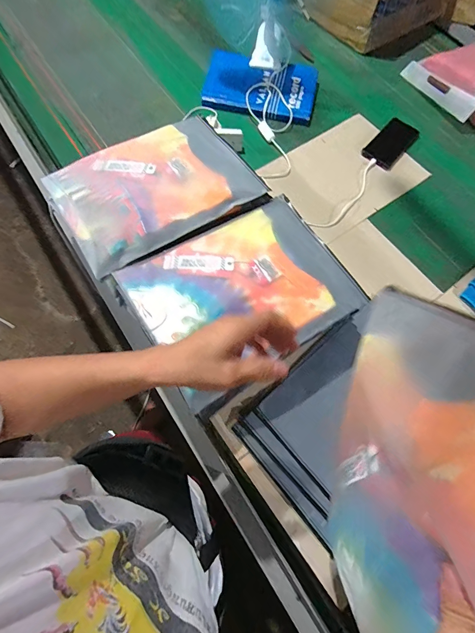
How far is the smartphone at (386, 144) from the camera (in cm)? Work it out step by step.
Opposite edges: (411, 126), (375, 164)
Real size across the view ~ 13.3 cm
Size in the image = sqrt((411 - 375)**2 + (164 - 126)**2) = 52 px
Focal length ~ 330 px
Depth = focal length * real size / size in the image = 330 * 13.3 / 52 = 84.4 cm
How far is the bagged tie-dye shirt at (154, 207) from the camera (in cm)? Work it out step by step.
Opposite edges: (70, 233), (235, 152)
Real size across the view ~ 33.6 cm
Size in the image = sqrt((235 - 70)**2 + (233 - 152)**2) = 184 px
Depth = focal length * real size / size in the image = 330 * 33.6 / 184 = 60.3 cm
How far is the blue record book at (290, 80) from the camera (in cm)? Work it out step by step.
Opposite edges: (204, 79), (316, 99)
Real size across the view ~ 30.3 cm
Size in the image = sqrt((316 - 204)**2 + (99 - 79)**2) = 114 px
Depth = focal length * real size / size in the image = 330 * 30.3 / 114 = 87.7 cm
